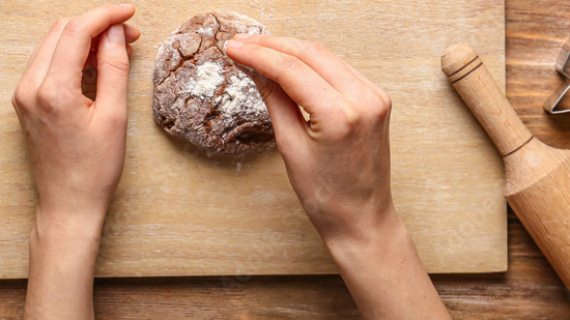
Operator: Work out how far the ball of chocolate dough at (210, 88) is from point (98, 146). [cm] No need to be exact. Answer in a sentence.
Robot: The ball of chocolate dough at (210, 88) and point (98, 146) are 8cm apart.
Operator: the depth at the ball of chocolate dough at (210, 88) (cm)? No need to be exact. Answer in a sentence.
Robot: The z-distance from the camera to the ball of chocolate dough at (210, 88) is 47cm.
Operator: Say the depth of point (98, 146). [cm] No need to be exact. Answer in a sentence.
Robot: Point (98, 146) has a depth from the camera of 47cm.
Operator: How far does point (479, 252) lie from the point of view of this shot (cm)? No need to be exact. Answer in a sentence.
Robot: Point (479, 252) lies at roughly 49cm from the camera.
